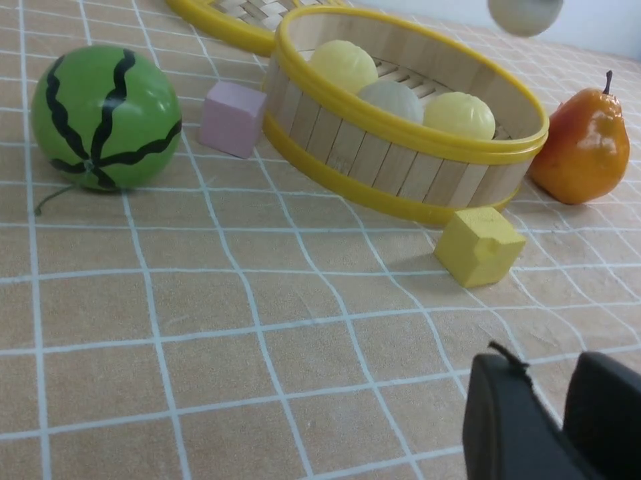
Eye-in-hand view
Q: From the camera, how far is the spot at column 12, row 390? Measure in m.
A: 0.224 m
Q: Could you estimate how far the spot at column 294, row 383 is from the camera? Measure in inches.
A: 10.6 in
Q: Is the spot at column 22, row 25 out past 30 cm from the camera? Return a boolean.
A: true
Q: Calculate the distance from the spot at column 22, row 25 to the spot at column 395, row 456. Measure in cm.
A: 40.5 cm
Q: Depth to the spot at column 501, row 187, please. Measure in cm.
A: 42.6 cm
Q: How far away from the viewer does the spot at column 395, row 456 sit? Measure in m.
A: 0.257 m
